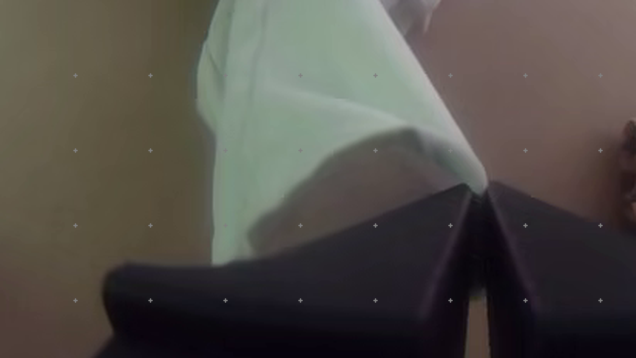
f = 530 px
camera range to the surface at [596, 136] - 38.6 cm
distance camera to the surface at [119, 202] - 33.7 cm
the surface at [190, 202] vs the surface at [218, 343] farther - the surface at [190, 202]
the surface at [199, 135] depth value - 35.2 cm
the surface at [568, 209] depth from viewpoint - 37.0 cm
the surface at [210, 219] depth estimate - 34.3 cm
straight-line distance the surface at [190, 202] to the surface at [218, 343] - 30.6 cm
